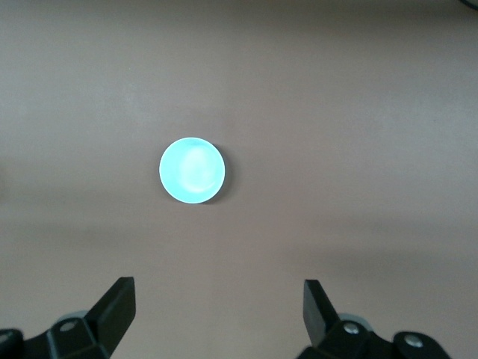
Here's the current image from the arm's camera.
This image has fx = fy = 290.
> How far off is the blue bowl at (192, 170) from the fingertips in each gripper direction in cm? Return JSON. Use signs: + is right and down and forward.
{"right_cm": -8.0, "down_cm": -3.2, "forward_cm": 40.6}
